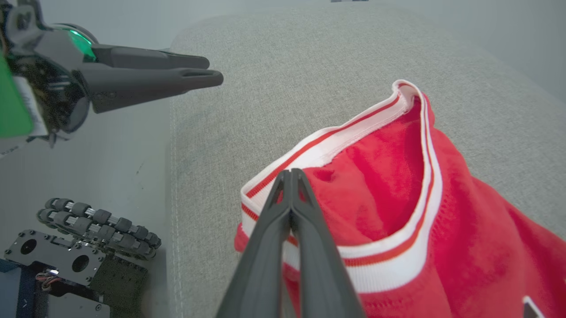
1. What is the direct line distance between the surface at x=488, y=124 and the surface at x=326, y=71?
I get 0.170 m.
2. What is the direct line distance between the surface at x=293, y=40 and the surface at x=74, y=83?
I get 0.260 m.
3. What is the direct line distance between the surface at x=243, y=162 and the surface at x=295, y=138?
I get 0.051 m.
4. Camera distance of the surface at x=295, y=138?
Looks like 0.197 m.
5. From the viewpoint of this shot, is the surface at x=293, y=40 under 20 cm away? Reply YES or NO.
NO
